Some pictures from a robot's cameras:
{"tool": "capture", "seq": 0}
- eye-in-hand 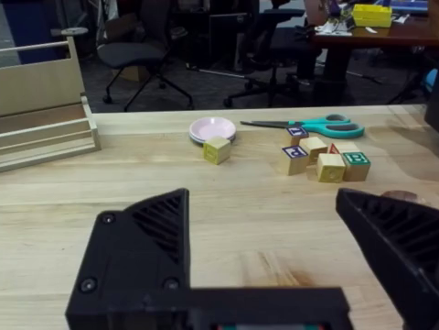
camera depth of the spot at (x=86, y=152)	53.3 centimeters
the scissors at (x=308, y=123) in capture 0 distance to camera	60.4 centimeters
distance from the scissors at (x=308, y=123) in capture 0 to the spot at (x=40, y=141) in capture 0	45.7 centimeters
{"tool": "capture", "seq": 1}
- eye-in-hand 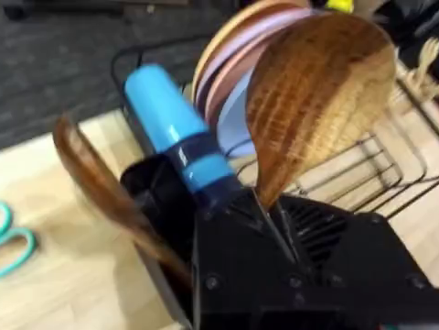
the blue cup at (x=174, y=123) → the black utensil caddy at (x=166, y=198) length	8.8 centimeters
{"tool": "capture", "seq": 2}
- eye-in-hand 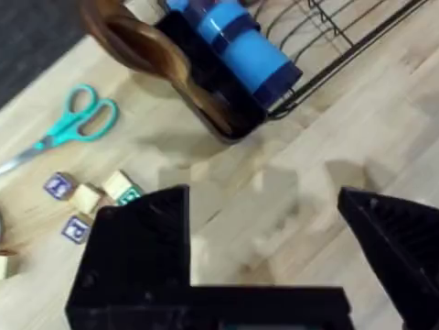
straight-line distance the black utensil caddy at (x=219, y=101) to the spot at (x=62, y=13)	121.6 centimeters
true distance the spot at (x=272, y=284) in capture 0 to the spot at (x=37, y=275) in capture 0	24.8 centimeters
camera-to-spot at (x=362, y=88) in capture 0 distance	245.7 centimeters
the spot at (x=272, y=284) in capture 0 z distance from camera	34.7 centimeters
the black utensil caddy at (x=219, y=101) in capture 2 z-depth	37.4 centimeters
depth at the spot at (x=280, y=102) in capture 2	49.3 centimeters
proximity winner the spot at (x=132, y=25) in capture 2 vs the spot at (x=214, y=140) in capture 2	the spot at (x=132, y=25) in capture 2
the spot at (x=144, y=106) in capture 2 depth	47.6 centimeters
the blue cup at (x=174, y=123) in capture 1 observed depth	34.8 centimeters
